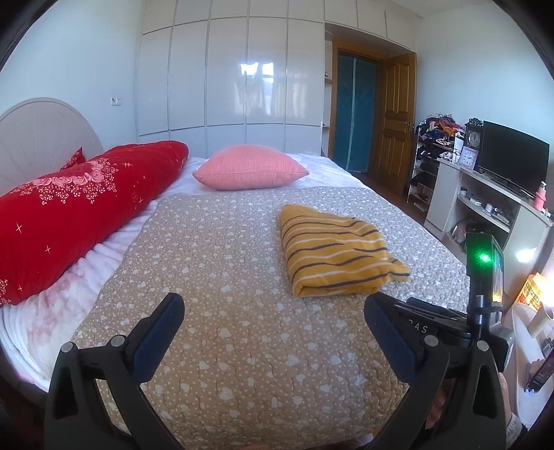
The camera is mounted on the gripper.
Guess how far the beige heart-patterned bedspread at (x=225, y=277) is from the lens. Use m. I'd estimate 0.384m.
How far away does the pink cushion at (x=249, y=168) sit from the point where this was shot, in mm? Looks like 740mm.
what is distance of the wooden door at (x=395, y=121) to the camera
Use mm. I'd estimate 2366mm.
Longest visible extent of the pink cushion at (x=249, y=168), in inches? About 15.0in, I think.
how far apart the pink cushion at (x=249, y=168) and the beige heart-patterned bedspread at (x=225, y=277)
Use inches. 18.7in
